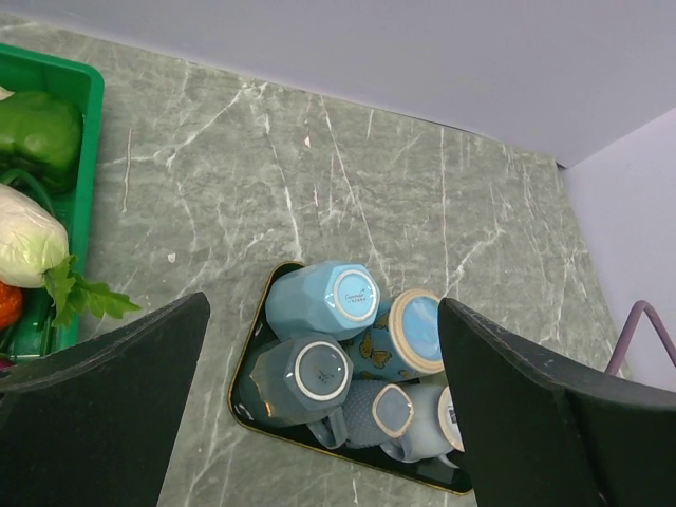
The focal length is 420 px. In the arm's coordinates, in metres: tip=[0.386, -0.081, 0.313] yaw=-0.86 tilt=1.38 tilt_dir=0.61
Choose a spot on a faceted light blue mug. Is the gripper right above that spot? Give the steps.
Faceted light blue mug: pixel (336, 297)
Spot straight below the gripper: (181, 403)
Gap right in the picture ≈ 0.097 m
Gap up in the picture ≈ 0.082 m
Picture right, in the arm's axes = (cos(yaw), sin(yaw)) = (cos(-0.86), sin(-0.86)) = (0.652, -0.758)
Picture up, in the arm's axes = (-sin(yaw), cos(yaw)) = (0.758, 0.652)
Move = gap right · picture right + gap up · picture up = 0.097 · (0.652, -0.758) + 0.082 · (0.758, 0.652) = (0.125, -0.020) m
New position = tip + move = (0.386, -0.081) + (0.125, -0.020) = (0.511, -0.101) m
Distance to move = √(0.125² + (-0.020)²) = 0.127 m
Lined up (within 0.02 m)? 0.127 ≥ 0.02, so no
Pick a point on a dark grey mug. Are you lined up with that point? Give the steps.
Dark grey mug: pixel (301, 374)
Spot straight below the gripper: (181, 403)
Gap right in the picture ≈ 0.071 m
Gap up in the picture ≈ 0.014 m
Picture right, in the arm's axes = (cos(yaw), sin(yaw)) = (cos(-0.86), sin(-0.86)) = (0.652, -0.758)
Picture up, in the arm's axes = (-sin(yaw), cos(yaw)) = (0.758, 0.652)
Move = gap right · picture right + gap up · picture up = 0.071 · (0.652, -0.758) + 0.014 · (0.758, 0.652) = (0.057, -0.045) m
New position = tip + move = (0.386, -0.081) + (0.057, -0.045) = (0.443, -0.126) m
Distance to move = √(0.057² + (-0.045)²) = 0.073 m
Lined up (within 0.02 m)? 0.073 ≥ 0.02, so no
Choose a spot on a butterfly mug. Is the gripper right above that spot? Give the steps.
Butterfly mug: pixel (407, 333)
Spot straight below the gripper: (181, 403)
Gap right in the picture ≈ 0.173 m
Gap up in the picture ≈ 0.063 m
Picture right, in the arm's axes = (cos(yaw), sin(yaw)) = (cos(-0.86), sin(-0.86)) = (0.652, -0.758)
Picture up, in the arm's axes = (-sin(yaw), cos(yaw)) = (0.758, 0.652)
Move = gap right · picture right + gap up · picture up = 0.173 · (0.652, -0.758) + 0.063 · (0.758, 0.652) = (0.161, -0.090) m
New position = tip + move = (0.386, -0.081) + (0.161, -0.090) = (0.547, -0.171) m
Distance to move = √(0.161² + (-0.090)²) = 0.184 m
Lined up (within 0.02 m)? 0.184 ≥ 0.02, so no
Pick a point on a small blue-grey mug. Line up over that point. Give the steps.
Small blue-grey mug: pixel (380, 413)
Spot straight below the gripper: (181, 403)
Gap right in the picture ≈ 0.161 m
Gap up in the picture ≈ -0.006 m
Picture right, in the arm's axes = (cos(yaw), sin(yaw)) = (cos(-0.86), sin(-0.86)) = (0.652, -0.758)
Picture up, in the arm's axes = (-sin(yaw), cos(yaw)) = (0.758, 0.652)
Move = gap right · picture right + gap up · picture up = 0.161 · (0.652, -0.758) + (-0.006) · (0.758, 0.652) = (0.100, -0.126) m
New position = tip + move = (0.386, -0.081) + (0.100, -0.126) = (0.486, -0.207) m
Distance to move = √(0.100² + (-0.126)²) = 0.161 m
Already lined up (within 0.02 m)? 0.161 ≥ 0.02, so no
